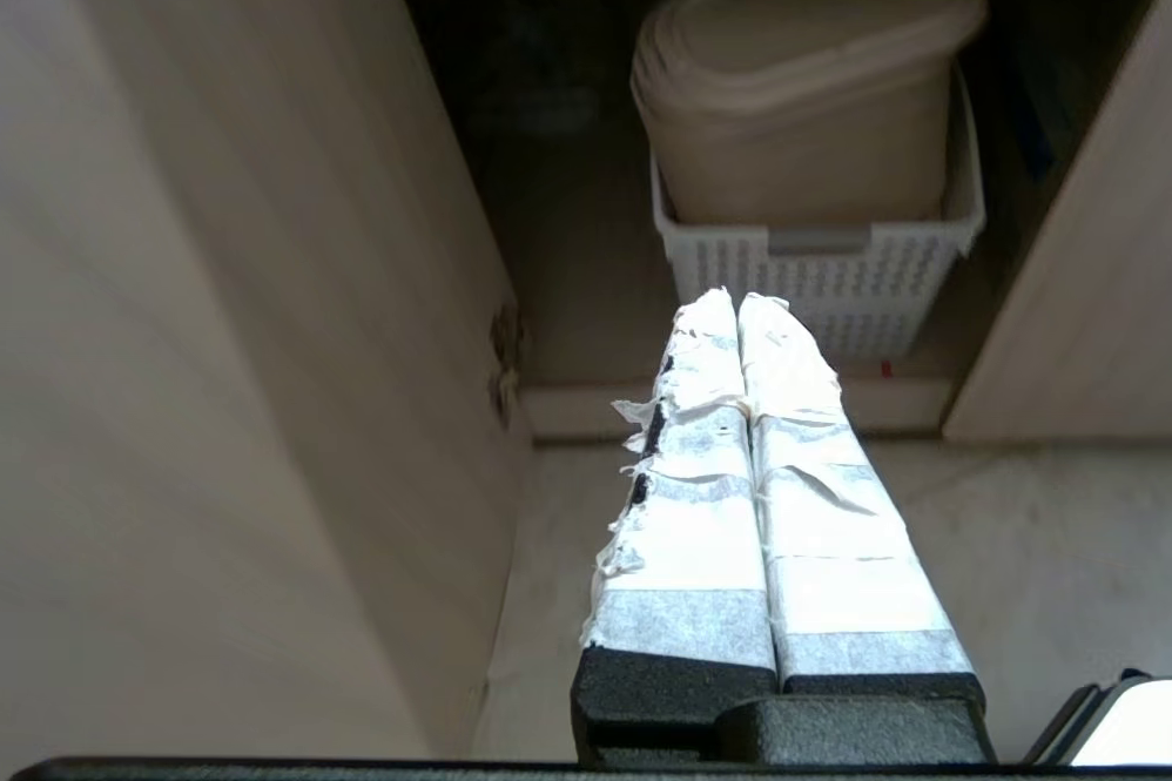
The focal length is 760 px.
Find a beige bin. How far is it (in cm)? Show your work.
Position in the image: (793, 56)
Edges: (635, 95), (949, 80)
Size in the image = sqrt((949 - 635)**2 + (95 - 80)**2) = 314 px
True size ~ 22.4 cm
Depth = focal length * true size / size in the image = 760 * 22.4 / 314 = 54.2 cm
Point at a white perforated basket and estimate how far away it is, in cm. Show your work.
Position in the image: (855, 274)
Edges: (676, 284), (982, 197)
Size in the image = sqrt((982 - 676)**2 + (284 - 197)**2) = 318 px
True size ~ 25.0 cm
Depth = focal length * true size / size in the image = 760 * 25.0 / 318 = 59.7 cm
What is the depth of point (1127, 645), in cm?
65.7
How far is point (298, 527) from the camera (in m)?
0.364
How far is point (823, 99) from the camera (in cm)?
51.4
